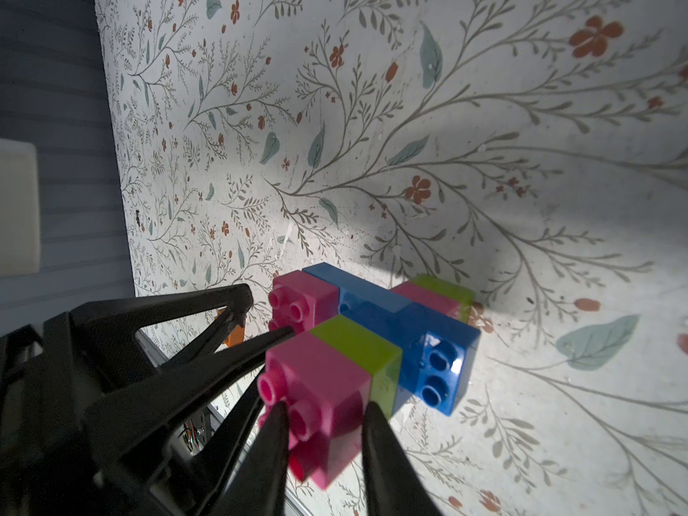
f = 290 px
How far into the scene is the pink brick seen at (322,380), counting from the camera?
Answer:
0.089m or so.
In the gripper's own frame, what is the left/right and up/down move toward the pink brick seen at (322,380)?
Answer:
That's 0.003m left and 0.016m up.
